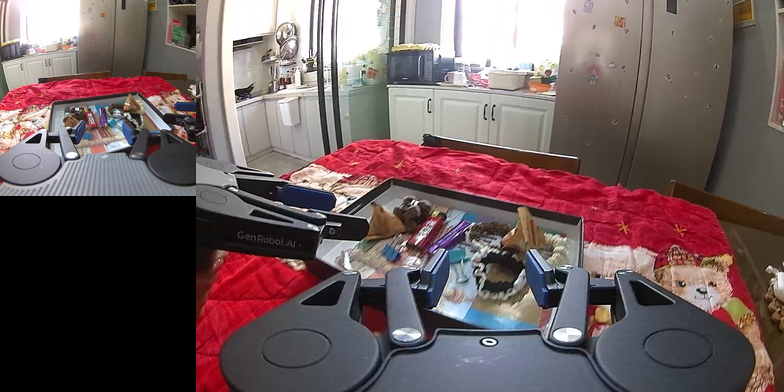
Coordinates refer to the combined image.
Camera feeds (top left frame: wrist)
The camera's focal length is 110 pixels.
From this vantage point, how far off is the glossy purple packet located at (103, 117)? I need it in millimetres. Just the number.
330

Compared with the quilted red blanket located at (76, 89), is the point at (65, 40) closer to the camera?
No.

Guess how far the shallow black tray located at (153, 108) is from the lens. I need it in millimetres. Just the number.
340

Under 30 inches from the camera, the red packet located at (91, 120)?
Yes.

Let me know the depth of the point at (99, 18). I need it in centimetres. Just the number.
108.1

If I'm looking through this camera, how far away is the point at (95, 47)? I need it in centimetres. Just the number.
126.4

